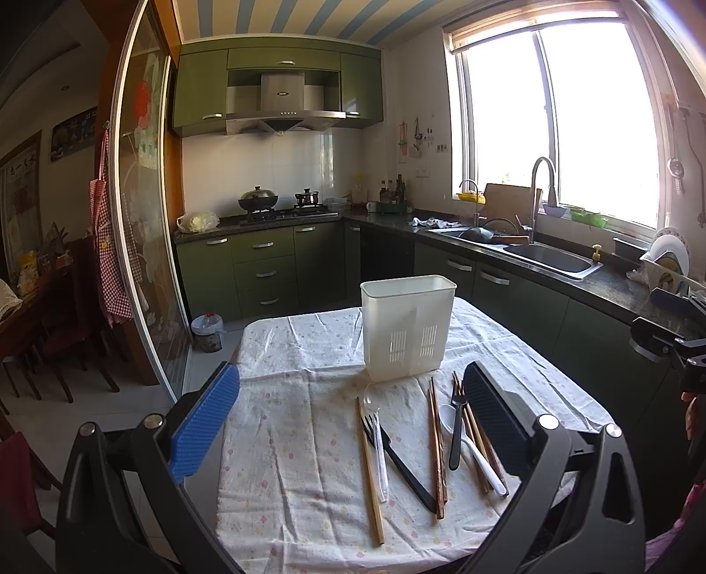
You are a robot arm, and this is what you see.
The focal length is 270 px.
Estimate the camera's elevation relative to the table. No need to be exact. The camera is at 30 centimeters.
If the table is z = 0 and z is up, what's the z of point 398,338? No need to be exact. It's 8 centimeters up.
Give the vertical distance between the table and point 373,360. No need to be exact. It's 5 centimeters up.
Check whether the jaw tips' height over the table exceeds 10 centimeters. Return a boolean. True.
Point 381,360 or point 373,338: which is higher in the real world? It's point 373,338.
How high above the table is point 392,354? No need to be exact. Its height is 5 centimeters.
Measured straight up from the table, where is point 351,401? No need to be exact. Its height is 0 centimeters.
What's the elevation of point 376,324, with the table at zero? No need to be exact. It's 11 centimeters up.
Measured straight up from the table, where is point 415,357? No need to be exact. Its height is 4 centimeters.
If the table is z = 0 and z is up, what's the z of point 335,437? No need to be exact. Its height is 0 centimeters.
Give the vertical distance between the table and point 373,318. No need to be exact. It's 12 centimeters up.
